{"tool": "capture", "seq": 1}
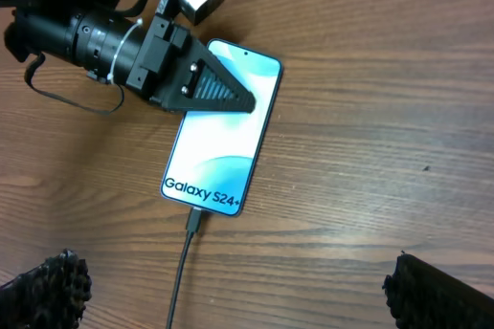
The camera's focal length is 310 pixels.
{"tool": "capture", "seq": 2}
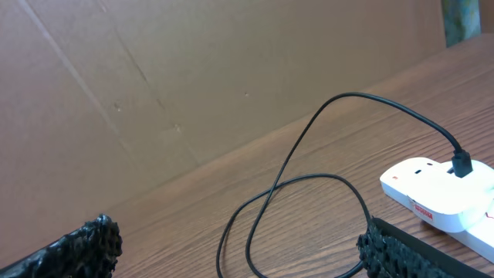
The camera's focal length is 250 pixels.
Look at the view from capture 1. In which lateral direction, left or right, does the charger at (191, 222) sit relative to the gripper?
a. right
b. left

b. left

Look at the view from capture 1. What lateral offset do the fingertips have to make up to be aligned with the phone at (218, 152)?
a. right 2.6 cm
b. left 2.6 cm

b. left 2.6 cm

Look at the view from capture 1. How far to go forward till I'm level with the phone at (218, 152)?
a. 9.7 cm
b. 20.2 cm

b. 20.2 cm

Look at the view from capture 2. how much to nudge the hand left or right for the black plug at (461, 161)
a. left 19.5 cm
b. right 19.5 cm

b. right 19.5 cm

